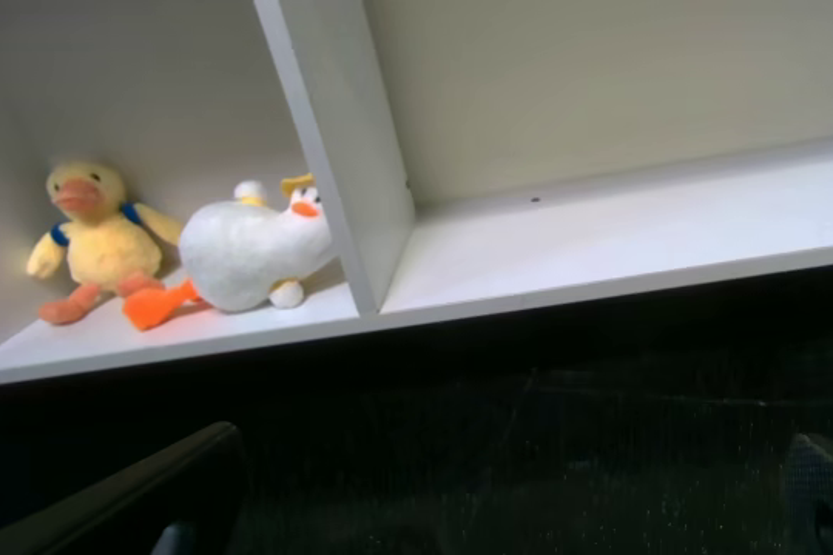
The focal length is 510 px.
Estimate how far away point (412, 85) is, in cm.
43.9
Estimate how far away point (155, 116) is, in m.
0.42
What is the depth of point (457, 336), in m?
0.44
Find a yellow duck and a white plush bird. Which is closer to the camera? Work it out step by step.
Yellow duck: pixel (96, 232), depth ≈ 41.3 cm
White plush bird: pixel (259, 253), depth ≈ 32.9 cm
Depths: 32.9 < 41.3
Closer to the camera: white plush bird
